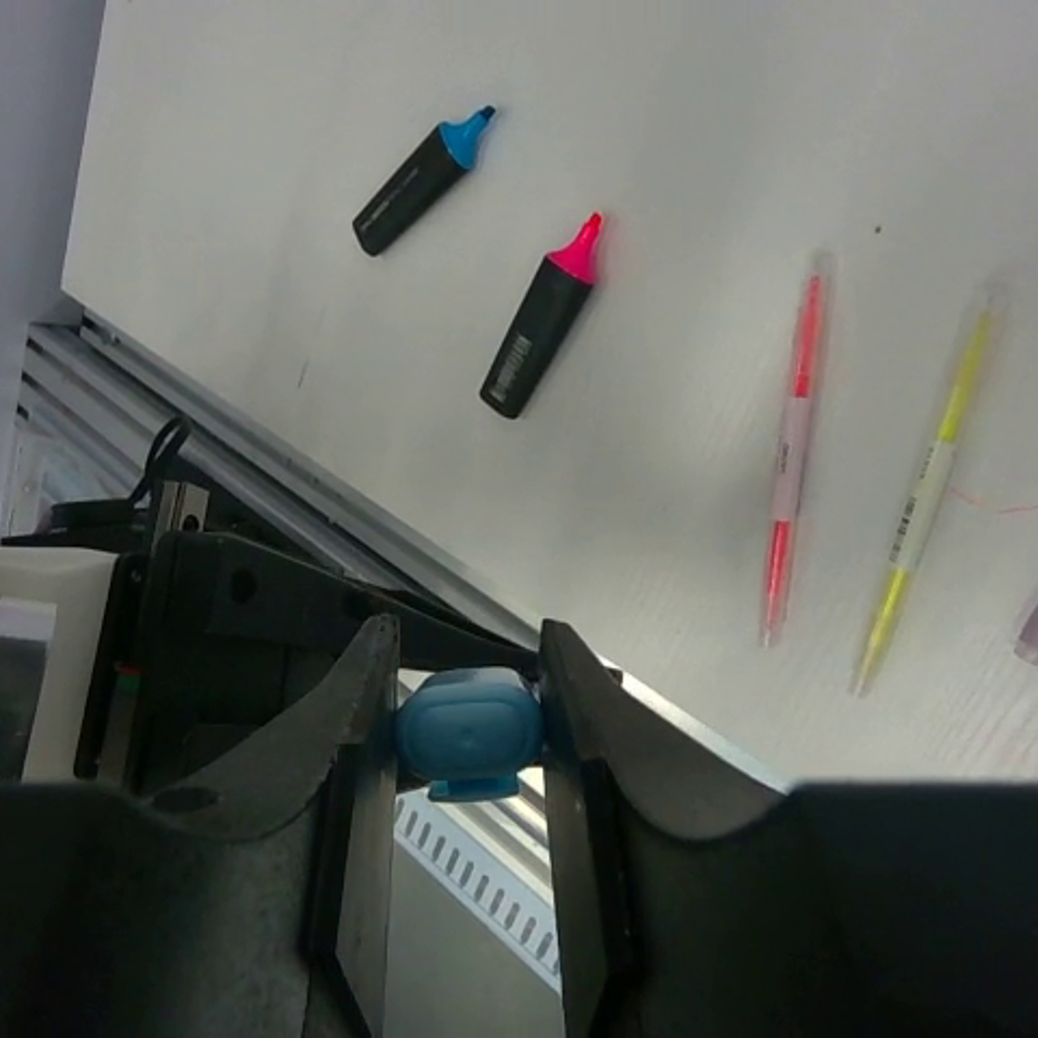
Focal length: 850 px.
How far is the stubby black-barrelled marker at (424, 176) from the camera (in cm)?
43.0
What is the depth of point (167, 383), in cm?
59.6
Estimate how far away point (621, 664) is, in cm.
38.9
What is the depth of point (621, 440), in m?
0.377
